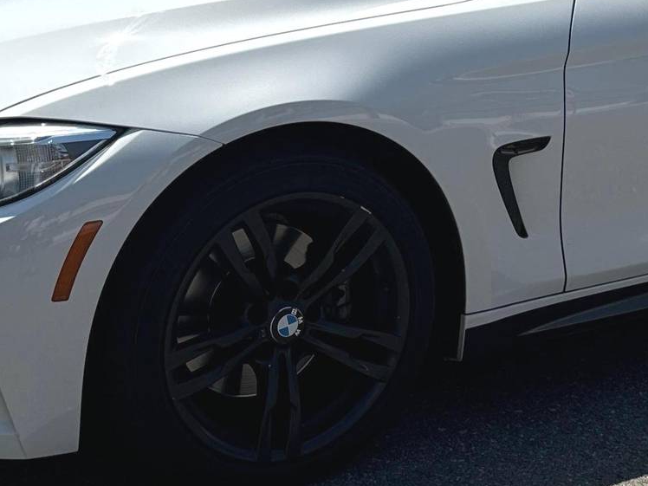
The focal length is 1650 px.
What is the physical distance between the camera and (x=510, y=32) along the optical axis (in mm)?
3818

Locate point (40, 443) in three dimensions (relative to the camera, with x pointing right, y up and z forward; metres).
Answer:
(-0.58, -0.41, 3.49)

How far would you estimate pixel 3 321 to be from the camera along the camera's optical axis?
3.36 m

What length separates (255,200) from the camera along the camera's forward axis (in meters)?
3.54

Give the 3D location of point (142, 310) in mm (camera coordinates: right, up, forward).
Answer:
(-371, -137, 3463)

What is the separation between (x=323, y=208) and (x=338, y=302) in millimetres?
242

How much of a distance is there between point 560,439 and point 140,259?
4.12 feet

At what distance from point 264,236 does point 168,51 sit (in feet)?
1.46

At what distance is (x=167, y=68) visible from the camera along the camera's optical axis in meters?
3.47

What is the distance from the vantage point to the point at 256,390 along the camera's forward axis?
372cm

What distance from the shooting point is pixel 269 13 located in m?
3.67

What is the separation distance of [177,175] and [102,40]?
0.36m

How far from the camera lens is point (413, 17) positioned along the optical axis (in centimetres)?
376

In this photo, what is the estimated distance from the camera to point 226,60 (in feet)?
11.6

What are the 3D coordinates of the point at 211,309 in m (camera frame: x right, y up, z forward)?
(-0.24, -0.14, 3.61)

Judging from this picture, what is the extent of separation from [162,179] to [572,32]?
43.2 inches

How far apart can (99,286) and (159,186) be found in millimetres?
235

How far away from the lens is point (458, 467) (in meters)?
3.96
